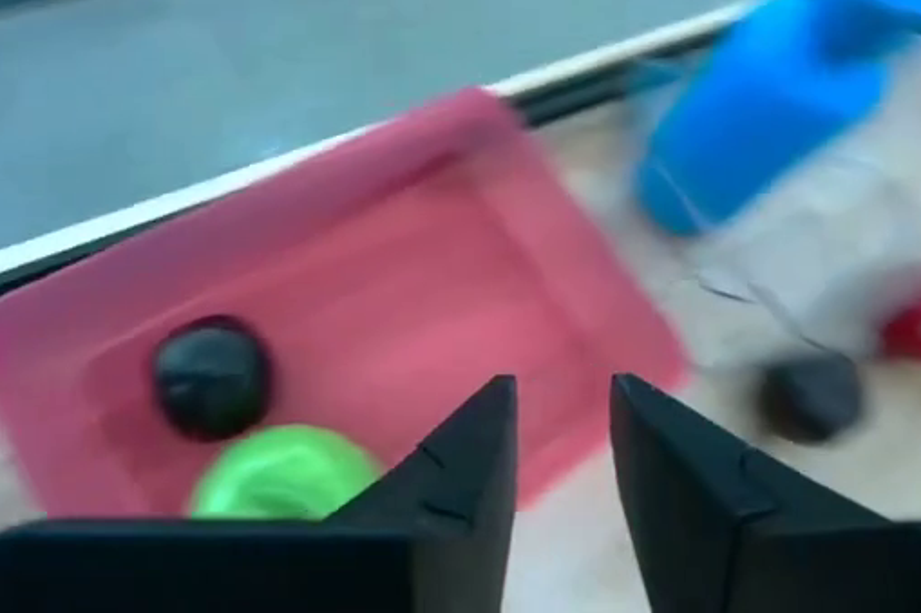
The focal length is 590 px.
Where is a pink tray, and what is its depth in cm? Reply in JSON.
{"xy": [420, 250], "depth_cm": 33.9}
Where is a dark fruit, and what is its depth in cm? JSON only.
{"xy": [212, 377], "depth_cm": 24.7}
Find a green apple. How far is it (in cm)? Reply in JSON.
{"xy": [284, 474], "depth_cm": 22.5}
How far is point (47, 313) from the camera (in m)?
0.244
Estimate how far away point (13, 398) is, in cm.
23.2
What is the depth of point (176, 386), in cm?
24.1
